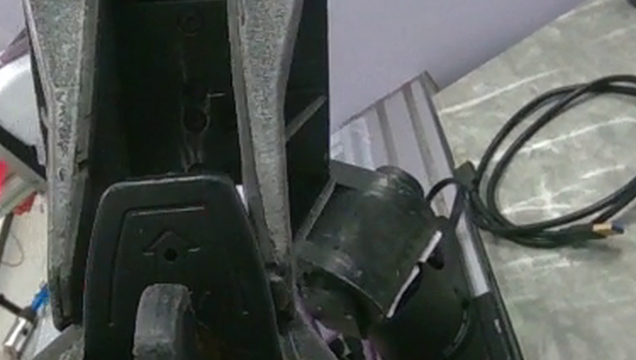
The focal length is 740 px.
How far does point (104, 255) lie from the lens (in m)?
0.10

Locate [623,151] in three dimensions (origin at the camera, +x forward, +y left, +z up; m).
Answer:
(0.521, -0.200, 0.018)

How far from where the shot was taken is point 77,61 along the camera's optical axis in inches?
5.83

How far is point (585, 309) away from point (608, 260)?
0.115 ft

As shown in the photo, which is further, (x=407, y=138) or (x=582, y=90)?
(x=407, y=138)

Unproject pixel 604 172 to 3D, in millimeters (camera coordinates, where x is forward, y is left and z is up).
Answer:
(518, -188, 4)

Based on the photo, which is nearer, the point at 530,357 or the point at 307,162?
the point at 307,162

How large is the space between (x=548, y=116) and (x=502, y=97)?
0.196 ft

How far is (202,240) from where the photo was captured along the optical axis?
0.11 m

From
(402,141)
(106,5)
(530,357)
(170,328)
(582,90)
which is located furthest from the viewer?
(402,141)

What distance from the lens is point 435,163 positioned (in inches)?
24.80

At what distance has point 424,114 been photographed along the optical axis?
0.69 m

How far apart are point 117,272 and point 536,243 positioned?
44.1 cm

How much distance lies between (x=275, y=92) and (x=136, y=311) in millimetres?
61

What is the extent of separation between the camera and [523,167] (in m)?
0.57

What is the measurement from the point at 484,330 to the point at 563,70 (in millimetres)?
239

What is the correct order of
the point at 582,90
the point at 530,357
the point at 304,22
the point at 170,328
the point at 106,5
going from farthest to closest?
1. the point at 582,90
2. the point at 530,357
3. the point at 304,22
4. the point at 106,5
5. the point at 170,328

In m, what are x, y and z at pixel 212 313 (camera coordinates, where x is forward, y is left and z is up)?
(0.107, 0.016, -0.020)

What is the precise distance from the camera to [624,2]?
2.047 ft

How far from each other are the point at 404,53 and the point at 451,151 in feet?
0.42

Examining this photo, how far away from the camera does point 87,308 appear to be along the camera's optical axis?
0.345ft

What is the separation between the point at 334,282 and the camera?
39.9 centimetres

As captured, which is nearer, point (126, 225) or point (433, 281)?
point (126, 225)
